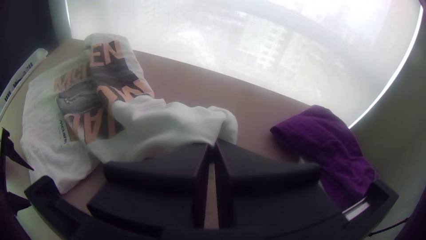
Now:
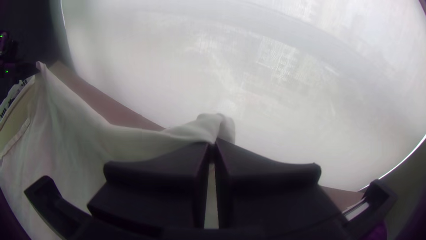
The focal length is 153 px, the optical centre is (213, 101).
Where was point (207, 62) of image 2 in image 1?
[194, 26]
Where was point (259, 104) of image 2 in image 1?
[228, 48]
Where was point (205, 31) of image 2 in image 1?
[192, 7]
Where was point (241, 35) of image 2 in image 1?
[214, 8]
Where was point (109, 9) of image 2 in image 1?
out of view
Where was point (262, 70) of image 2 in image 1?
[228, 28]
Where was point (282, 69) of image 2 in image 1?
[241, 25]
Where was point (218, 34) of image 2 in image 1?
[200, 8]
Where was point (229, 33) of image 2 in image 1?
[207, 7]
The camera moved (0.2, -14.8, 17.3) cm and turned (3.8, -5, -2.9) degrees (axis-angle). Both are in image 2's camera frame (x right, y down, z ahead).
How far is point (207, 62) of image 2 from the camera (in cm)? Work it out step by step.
Same point in image 1: (194, 26)
Lens distortion: too large to triangulate
Estimated depth ≈ 33.8 cm
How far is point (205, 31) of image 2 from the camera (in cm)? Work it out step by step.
Same point in image 1: (192, 7)
Lens distortion: too large to triangulate
Estimated depth ≈ 31.1 cm
